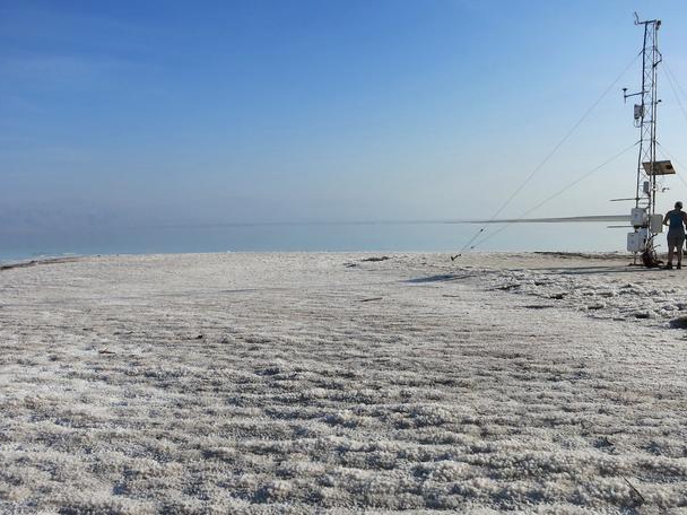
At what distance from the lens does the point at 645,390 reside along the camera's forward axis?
3899 millimetres

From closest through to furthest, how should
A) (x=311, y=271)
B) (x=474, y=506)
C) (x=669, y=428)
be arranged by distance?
(x=474, y=506)
(x=669, y=428)
(x=311, y=271)

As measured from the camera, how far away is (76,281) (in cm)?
1399

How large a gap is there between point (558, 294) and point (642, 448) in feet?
20.8

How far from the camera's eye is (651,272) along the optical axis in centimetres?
1256

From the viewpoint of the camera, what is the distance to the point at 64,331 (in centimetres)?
705

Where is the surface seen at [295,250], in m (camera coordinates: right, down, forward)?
(-2.47, -0.37, 28.90)

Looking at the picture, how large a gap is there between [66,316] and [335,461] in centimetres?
664

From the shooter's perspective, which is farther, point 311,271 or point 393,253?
point 393,253

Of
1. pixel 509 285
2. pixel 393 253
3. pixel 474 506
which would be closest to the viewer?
pixel 474 506

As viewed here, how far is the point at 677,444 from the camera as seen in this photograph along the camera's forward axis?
9.68ft

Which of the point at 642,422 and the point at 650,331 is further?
the point at 650,331

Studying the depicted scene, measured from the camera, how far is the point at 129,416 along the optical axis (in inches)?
150

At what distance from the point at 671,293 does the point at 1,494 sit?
8.78m

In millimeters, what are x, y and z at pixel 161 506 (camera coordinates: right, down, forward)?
(-834, 1141, 2577)

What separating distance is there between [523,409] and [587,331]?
9.62 feet

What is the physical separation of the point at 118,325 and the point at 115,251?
82.2 ft

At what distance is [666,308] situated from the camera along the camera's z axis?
7042 millimetres

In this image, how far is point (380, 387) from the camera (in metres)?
4.23

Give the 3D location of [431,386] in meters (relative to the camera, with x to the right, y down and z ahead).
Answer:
(0.67, 0.99, 4.22)

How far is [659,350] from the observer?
5061 mm

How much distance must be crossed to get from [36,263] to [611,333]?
20480mm

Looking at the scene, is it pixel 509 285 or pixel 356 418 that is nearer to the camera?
pixel 356 418
